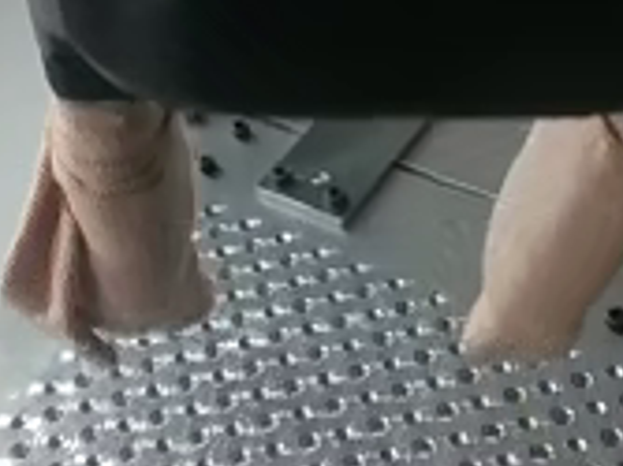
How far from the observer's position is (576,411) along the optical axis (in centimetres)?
45.5

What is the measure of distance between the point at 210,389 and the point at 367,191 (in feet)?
0.43

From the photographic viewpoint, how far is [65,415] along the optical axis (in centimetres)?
46.9

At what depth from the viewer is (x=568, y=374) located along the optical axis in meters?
0.47

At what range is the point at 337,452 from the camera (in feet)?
1.47

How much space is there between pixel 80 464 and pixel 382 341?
0.14 metres

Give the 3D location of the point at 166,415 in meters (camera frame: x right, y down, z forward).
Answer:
(-0.060, 0.076, 0.467)

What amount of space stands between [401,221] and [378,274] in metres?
0.04

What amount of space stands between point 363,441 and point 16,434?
0.14 metres

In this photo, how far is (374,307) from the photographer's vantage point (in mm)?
501

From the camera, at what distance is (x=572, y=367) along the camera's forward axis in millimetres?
471

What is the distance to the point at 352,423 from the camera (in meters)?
0.46

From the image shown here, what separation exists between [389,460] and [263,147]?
0.20 m

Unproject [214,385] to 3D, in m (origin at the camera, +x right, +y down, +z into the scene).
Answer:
(-0.041, 0.064, 0.475)

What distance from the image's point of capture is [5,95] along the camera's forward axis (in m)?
1.74

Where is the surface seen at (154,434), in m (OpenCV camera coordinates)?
(-0.064, 0.082, 0.460)

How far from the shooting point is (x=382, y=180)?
556 millimetres

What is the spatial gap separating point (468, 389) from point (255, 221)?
13.8cm
